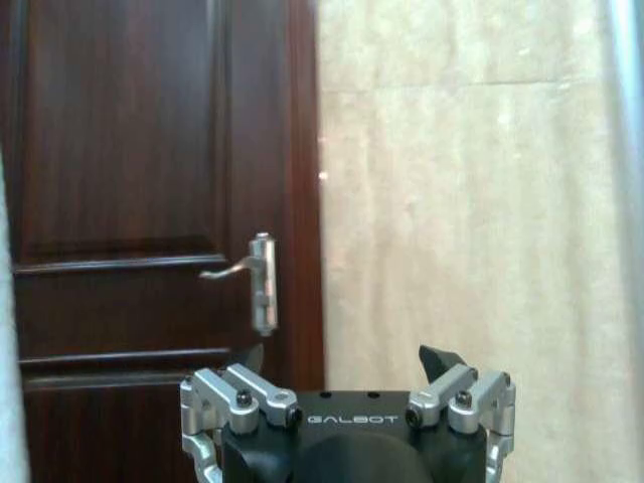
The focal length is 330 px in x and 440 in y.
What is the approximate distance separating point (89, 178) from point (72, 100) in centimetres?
13.5

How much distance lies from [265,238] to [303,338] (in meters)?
0.191

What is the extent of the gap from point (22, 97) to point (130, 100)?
23.1 centimetres

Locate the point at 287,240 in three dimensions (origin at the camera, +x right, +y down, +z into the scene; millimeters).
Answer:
(-63, 0, 538)

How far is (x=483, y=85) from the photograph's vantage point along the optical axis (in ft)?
1.850

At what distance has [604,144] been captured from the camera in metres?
0.545

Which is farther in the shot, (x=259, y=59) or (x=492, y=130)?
(x=259, y=59)

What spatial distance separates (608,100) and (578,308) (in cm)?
26.8

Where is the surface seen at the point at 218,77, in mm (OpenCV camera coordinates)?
(-222, -253, 684)

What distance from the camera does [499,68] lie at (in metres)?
0.565

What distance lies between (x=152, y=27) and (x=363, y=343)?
0.656 metres

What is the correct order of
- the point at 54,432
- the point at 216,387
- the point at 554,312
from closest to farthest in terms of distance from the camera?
1. the point at 216,387
2. the point at 554,312
3. the point at 54,432

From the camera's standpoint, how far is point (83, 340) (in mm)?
646

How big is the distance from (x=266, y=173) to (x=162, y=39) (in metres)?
0.317

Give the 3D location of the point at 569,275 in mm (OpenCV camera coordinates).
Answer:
(392, 43, 527)

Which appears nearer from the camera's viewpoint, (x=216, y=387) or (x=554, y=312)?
(x=216, y=387)

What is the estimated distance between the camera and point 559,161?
1.789 ft

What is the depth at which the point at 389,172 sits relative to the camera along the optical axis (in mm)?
556

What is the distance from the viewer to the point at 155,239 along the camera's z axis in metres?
0.660

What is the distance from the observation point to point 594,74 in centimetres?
55.7

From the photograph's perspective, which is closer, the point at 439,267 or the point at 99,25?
the point at 439,267

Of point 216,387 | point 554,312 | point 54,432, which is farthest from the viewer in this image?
point 54,432

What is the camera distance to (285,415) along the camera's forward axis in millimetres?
120
